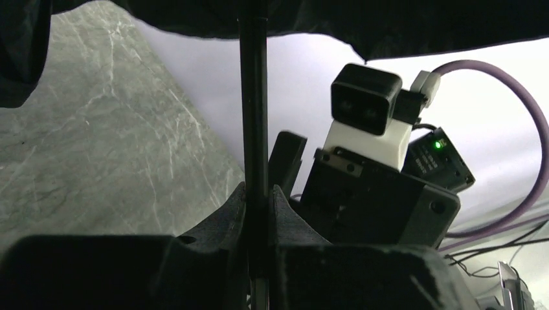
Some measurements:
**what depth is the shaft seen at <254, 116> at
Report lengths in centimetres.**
Around 9.8 centimetres.

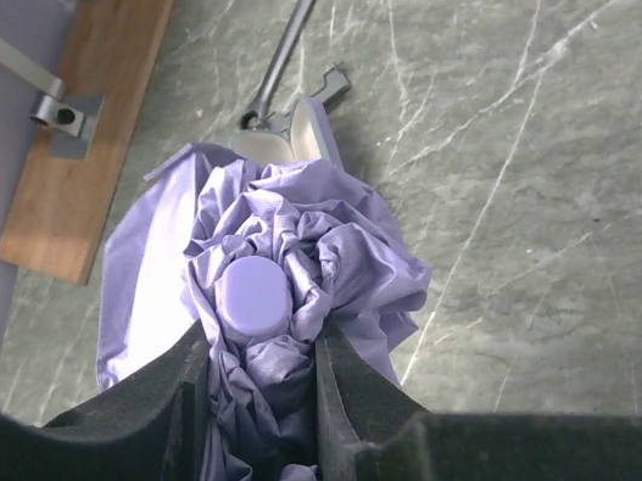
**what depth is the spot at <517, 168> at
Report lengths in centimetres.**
Around 46.4 centimetres.

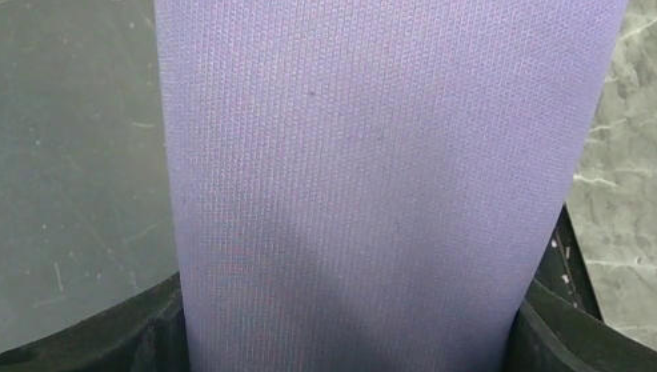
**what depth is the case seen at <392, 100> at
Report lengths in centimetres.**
Around 7.3 centimetres.

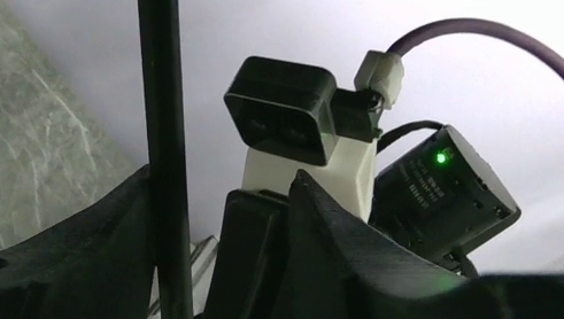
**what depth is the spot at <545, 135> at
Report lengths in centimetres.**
Around 60.6 centimetres.

